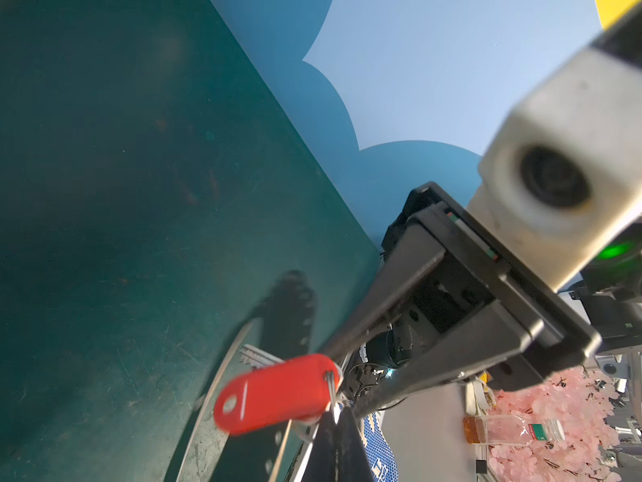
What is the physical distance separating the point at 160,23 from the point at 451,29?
48.1 cm

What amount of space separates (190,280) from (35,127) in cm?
20.1

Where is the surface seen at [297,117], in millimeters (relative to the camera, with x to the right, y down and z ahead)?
(-54, -263, 660)

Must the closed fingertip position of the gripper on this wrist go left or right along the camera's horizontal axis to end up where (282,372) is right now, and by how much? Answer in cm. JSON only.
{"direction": "left", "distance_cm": 2.0}

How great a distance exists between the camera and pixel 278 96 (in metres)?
0.65

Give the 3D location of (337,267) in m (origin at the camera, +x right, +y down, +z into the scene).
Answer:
(0.034, 0.054, 0.547)

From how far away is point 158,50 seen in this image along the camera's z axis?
1.470ft

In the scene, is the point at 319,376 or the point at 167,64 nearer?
the point at 319,376

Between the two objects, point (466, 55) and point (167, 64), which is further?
point (466, 55)

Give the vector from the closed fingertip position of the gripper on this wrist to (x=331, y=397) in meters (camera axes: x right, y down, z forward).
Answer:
(0.000, -0.004, 0.009)

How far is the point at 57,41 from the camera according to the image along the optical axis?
34.9cm

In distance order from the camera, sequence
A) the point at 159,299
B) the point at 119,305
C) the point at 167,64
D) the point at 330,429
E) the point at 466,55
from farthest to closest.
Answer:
the point at 466,55, the point at 167,64, the point at 159,299, the point at 119,305, the point at 330,429

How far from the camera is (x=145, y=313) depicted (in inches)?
11.39

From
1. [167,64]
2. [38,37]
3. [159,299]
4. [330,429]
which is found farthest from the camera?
[167,64]

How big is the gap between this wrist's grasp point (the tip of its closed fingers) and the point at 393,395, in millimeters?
47

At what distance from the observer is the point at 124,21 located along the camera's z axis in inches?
16.82

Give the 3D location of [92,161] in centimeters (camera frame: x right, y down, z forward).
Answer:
(-24.9, -7.9, 31.8)

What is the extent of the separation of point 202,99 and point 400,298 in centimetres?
47.2

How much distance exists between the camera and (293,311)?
0.42 meters

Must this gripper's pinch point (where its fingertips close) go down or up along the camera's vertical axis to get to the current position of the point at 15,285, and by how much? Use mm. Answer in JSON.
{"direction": "up", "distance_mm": 25}

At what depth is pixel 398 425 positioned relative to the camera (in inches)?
19.14

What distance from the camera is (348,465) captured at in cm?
6.3

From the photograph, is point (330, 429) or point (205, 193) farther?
point (205, 193)

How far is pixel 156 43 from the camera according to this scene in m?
0.45

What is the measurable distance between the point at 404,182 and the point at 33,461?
2.181 ft

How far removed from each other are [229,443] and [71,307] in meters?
0.20

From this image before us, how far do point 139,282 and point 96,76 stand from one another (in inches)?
9.80
